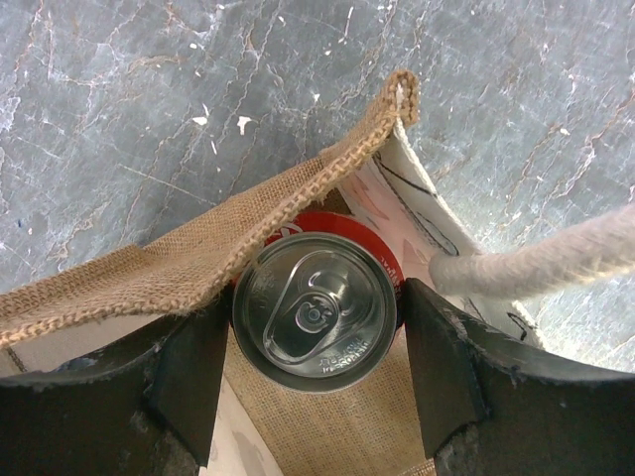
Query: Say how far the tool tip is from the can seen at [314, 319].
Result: approximately 2.7 cm
